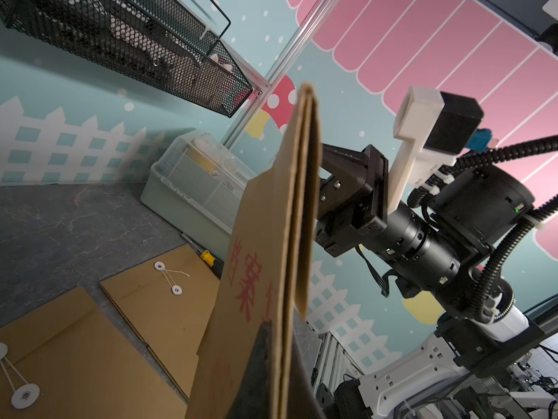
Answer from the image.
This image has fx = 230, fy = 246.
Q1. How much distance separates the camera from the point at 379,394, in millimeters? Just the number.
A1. 486

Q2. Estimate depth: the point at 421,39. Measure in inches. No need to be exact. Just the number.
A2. 26

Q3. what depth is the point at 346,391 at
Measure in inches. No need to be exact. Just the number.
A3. 21

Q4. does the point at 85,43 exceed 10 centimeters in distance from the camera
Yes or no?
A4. yes

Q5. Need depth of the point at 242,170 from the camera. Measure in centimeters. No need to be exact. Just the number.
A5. 71

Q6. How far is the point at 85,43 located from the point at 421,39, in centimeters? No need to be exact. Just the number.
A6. 79

